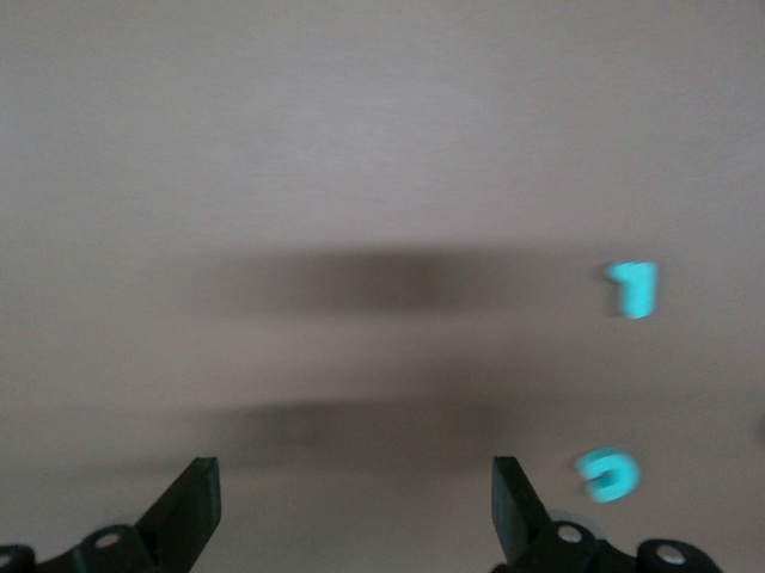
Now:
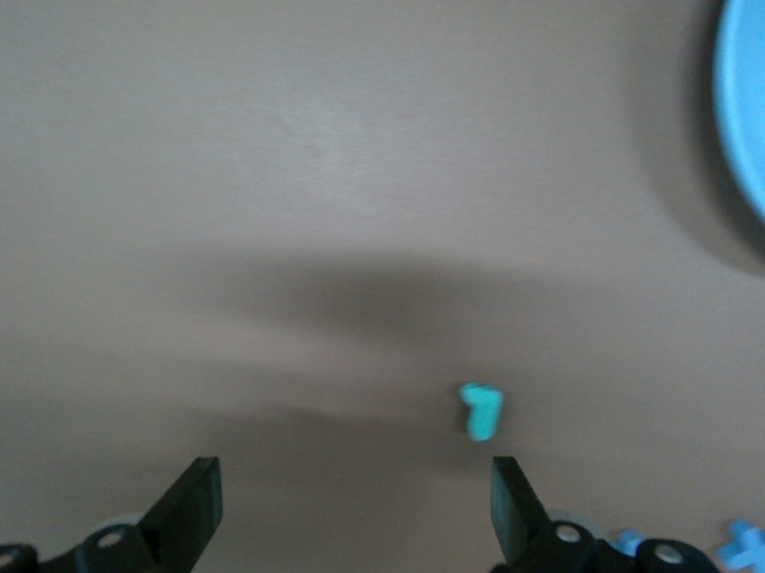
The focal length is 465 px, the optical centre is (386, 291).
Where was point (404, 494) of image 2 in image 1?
[565, 393]
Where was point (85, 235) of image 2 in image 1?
[199, 189]
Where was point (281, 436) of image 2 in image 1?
[430, 356]
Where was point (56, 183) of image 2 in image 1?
[162, 141]
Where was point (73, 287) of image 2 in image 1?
[197, 245]
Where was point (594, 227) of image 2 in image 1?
[723, 62]
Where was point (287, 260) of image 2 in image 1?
[404, 170]
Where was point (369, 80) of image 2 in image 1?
out of view
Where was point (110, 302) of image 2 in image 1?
[236, 253]
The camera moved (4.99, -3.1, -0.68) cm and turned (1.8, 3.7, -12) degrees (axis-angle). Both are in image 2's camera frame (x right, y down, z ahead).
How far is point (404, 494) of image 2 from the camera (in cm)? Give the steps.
In image 1: (565, 393)
Lens distortion: small
Corrected for the turn = (565, 393) rotated by (-1.8, -3.7, 12) degrees = (507, 438)
Shift in x = 507 - 404 = 103 px
Pixels from centre = 507 - 386 = 121 px
Depth = (focal length * move right - pixels from centre * move ahead) / shift = (465 * 4.99 - 121 * (-0.68)) / 103 = (2320.35 - (-82.28)) / 103 = 2402.63 / 103 = 23.3 cm
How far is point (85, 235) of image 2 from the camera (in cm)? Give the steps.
In image 1: (199, 189)
Lens distortion: small
Corrected for the turn = (199, 189) rotated by (-1.8, -3.7, 12) degrees = (190, 161)
Shift in x = 190 - 85 = 105 px
Pixels from centre = 190 - 386 = -196 px
Depth = (focal length * move right - pixels from centre * move ahead) / shift = (465 * 4.99 - (-196) * (-0.68)) / 105 = (2320.35 - 133.28) / 105 = 2187.07 / 105 = 20.8 cm
